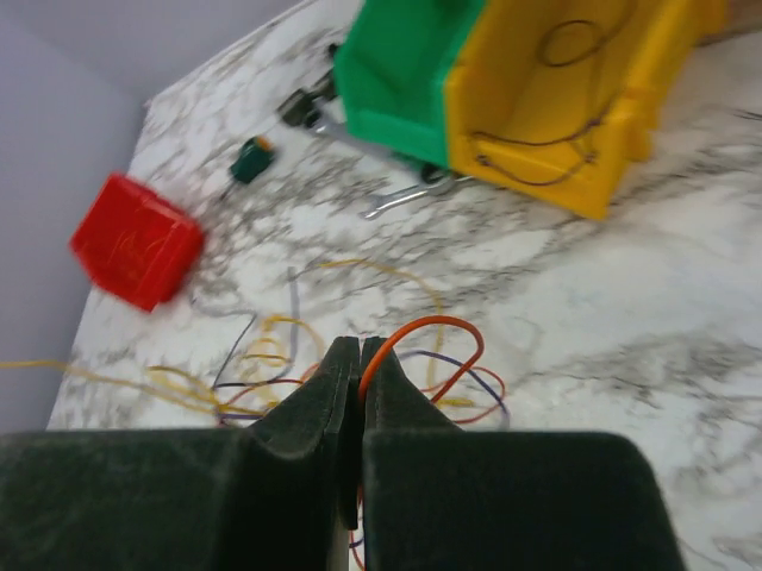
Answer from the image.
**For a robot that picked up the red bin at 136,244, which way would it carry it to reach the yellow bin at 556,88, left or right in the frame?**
Right.

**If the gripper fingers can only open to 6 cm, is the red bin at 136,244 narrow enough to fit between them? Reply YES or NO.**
NO.

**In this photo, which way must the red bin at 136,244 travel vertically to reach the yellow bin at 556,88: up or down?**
Up.

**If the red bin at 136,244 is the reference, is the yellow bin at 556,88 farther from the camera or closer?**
Closer.

